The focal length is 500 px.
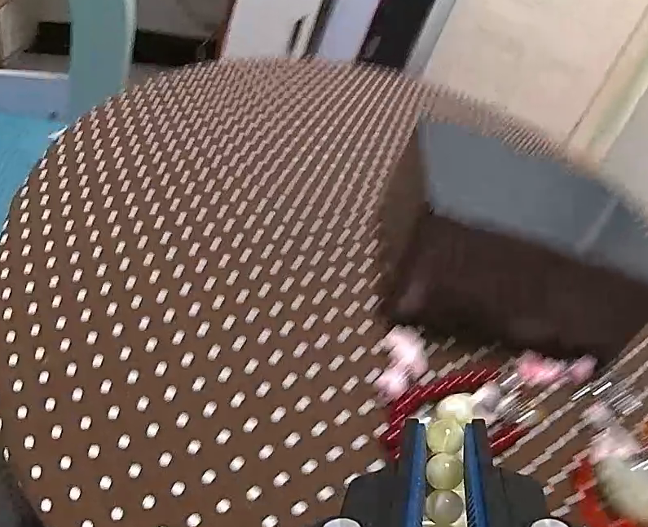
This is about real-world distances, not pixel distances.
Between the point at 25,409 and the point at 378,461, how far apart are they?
0.429 ft

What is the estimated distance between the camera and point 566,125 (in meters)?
2.224

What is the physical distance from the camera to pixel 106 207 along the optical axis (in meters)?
0.233

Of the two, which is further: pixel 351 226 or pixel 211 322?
pixel 351 226

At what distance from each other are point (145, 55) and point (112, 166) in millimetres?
2128

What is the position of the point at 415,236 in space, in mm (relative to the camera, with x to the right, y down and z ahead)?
(38, -12, 208)

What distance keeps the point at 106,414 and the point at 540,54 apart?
2338 mm

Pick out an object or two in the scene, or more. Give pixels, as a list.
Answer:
- pale-green bead bracelet (444,494)

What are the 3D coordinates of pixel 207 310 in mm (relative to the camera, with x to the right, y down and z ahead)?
(-49, 18, 204)

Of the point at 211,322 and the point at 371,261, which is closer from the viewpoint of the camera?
the point at 211,322

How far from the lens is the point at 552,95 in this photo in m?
2.129

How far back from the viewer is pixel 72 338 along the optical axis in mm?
174

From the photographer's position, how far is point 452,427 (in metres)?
0.121

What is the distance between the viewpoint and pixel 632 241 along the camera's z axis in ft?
0.748

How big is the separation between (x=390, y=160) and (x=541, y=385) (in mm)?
192

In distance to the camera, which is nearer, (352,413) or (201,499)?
(201,499)

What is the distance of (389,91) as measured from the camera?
0.454 m

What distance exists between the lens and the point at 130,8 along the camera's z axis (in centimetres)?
63.3
